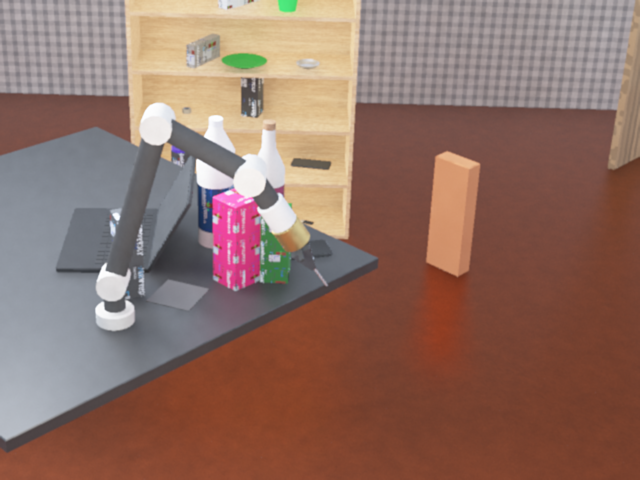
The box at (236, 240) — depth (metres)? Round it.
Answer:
About 2.5 metres.
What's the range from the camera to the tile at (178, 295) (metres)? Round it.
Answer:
About 2.5 metres.
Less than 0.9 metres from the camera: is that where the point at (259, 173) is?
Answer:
Nope.
